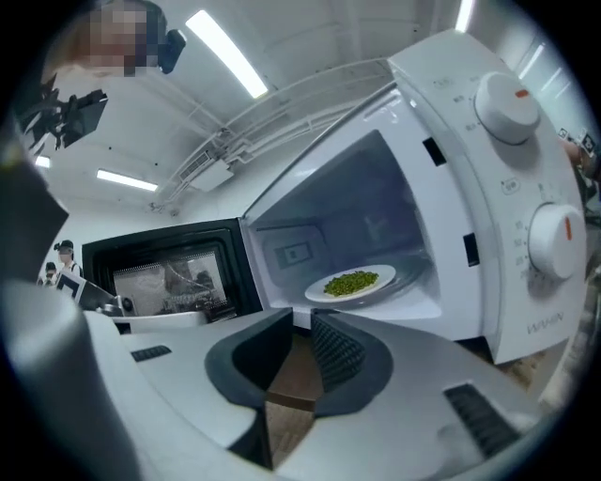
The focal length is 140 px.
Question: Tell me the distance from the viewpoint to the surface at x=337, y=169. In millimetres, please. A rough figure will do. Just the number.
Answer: 159

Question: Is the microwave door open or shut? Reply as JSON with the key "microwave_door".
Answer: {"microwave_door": "open"}

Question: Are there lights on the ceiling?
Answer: Yes, several.

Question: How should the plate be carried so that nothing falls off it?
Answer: Keep it level and move slowly.

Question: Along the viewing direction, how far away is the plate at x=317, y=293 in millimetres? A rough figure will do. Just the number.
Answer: 225

